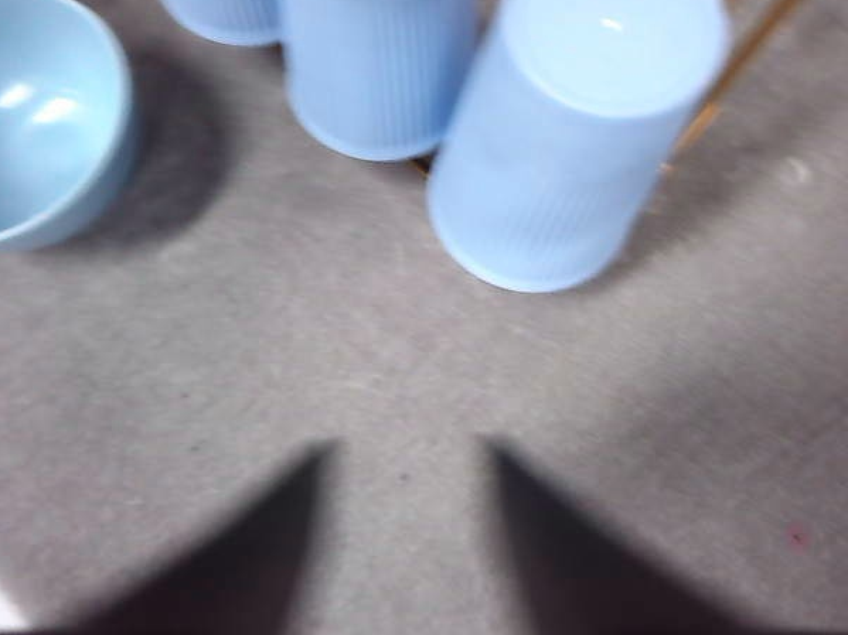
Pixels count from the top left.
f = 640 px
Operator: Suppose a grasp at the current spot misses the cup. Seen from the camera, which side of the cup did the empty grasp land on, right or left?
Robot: left
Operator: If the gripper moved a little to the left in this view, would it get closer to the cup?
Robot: no
